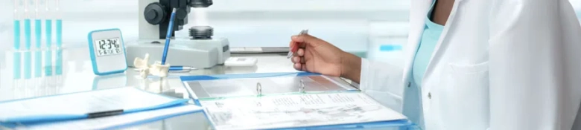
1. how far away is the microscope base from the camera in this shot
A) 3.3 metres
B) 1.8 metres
B) 1.8 metres
